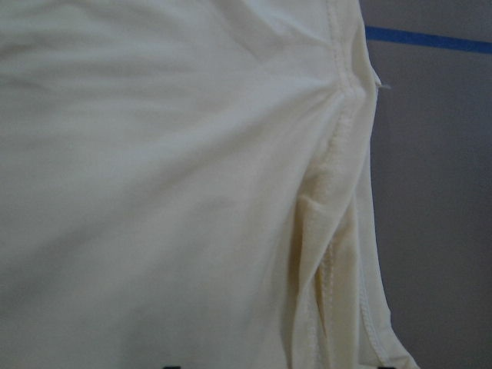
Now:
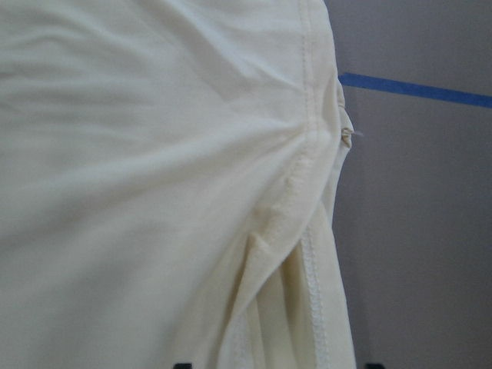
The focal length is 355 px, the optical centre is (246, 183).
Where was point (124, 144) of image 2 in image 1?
[172, 118]
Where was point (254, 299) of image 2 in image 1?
[317, 258]
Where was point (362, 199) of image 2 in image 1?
[390, 151]
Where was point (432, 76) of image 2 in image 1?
[435, 24]
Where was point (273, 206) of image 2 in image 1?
[322, 167]
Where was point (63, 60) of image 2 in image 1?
[85, 26]
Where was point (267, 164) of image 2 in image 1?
[311, 125]
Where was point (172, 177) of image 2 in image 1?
[225, 147]
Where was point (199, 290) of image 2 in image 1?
[267, 257]
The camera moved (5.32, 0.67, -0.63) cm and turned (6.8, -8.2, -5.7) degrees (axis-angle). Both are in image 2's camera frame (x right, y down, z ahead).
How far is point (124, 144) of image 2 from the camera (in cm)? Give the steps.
Match in image 1: (172, 118)
Lens distortion: small
Without the rotation = (172, 118) rotated by (-6.8, 8.2, 5.7) degrees = (229, 157)
Disparity in x = 229 - 124 = 105 px
Pixels from centre = 229 - 246 = -17 px
Depth = (focal length · move right - pixels from centre · move ahead) / disparity = (355 · 5.32 - (-17) · (-0.63)) / 105 = (1888.6 - 10.71) / 105 = 1877.89 / 105 = 17.9 cm
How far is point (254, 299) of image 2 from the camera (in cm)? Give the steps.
Match in image 1: (317, 258)
Lens distortion: small
Without the rotation = (317, 258) rotated by (-6.8, 8.2, 5.7) degrees = (365, 317)
Disparity in x = 365 - 254 = 111 px
Pixels from centre = 365 - 246 = 119 px
Depth = (focal length · move right - pixels from centre · move ahead) / disparity = (355 · 5.32 - 119 · (-0.63)) / 111 = (1888.6 - (-74.97)) / 111 = 1963.57 / 111 = 17.7 cm
